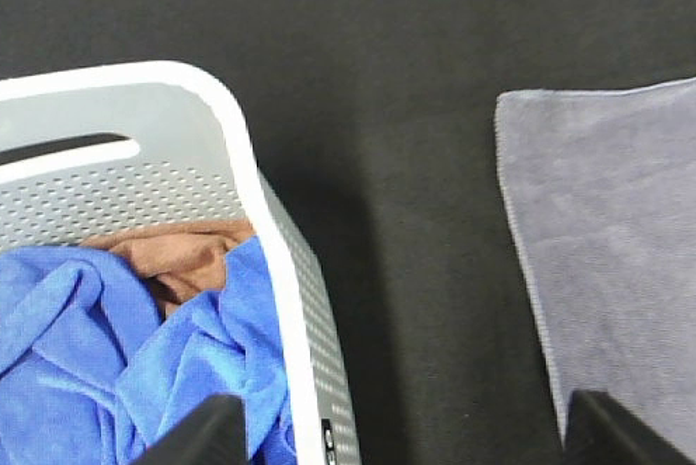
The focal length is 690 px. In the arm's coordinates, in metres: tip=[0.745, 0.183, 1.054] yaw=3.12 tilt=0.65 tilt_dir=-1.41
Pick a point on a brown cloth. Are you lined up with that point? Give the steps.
Brown cloth: pixel (188, 254)
Where the gripper would land if lowered straight down: (463, 450)
Offset right in the image ≈ -0.172 m
Offset up in the image ≈ 0.118 m
Image right, in the arm's axes = (cos(yaw), sin(yaw)) = (cos(3.12), sin(3.12)) = (-1.000, 0.022)
Image up, in the arm's axes = (-sin(yaw), cos(yaw)) = (-0.022, -1.000)
Move = offset right × image right + offset up × image up = -0.172 × (-1.000, 0.022) + 0.118 × (-0.022, -1.000) = (0.169, -0.122) m
New position = tip + move = (0.745, 0.183) + (0.169, -0.122) = (0.914, 0.061) m
Length of the move = √(0.169² + (-0.122)²) = 0.208 m
Lined up (within 0.02 m)? 0.208 ≥ 0.02, so no
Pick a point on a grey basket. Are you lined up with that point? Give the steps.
Grey basket: pixel (309, 361)
Where the gripper would land if lowered straight down: (463, 450)
Offset right in the image ≈ -0.062 m
Offset up in the image ≈ 0.036 m
Image right, in the arm's axes = (cos(yaw), sin(yaw)) = (cos(3.12), sin(3.12)) = (-1.000, 0.022)
Image up, in the arm's axes = (-sin(yaw), cos(yaw)) = (-0.022, -1.000)
Move = offset right × image right + offset up × image up = -0.062 × (-1.000, 0.022) + 0.036 × (-0.022, -1.000) = (0.061, -0.037) m
New position = tip + move = (0.745, 0.183) + (0.061, -0.037) = (0.806, 0.146) m
Length of the move = √(0.061² + (-0.037)²) = 0.071 m
Lined up (within 0.02 m)? 0.071 ≥ 0.02, so no
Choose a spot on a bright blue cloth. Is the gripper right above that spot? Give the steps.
Bright blue cloth: pixel (84, 377)
Where the gripper would land if lowered straight down: (463, 450)
Offset right in the image ≈ -0.210 m
Offset up in the image ≈ 0.038 m
Image right, in the arm's axes = (cos(yaw), sin(yaw)) = (cos(3.12), sin(3.12)) = (-1.000, 0.022)
Image up, in the arm's axes = (-sin(yaw), cos(yaw)) = (-0.022, -1.000)
Move = offset right × image right + offset up × image up = -0.210 × (-1.000, 0.022) + 0.038 × (-0.022, -1.000) = (0.209, -0.043) m
New position = tip + move = (0.745, 0.183) + (0.209, -0.043) = (0.954, 0.140) m
Length of the move = √(0.209² + (-0.043)²) = 0.213 m
Lined up (within 0.02 m)? 0.213 ≥ 0.02, so no
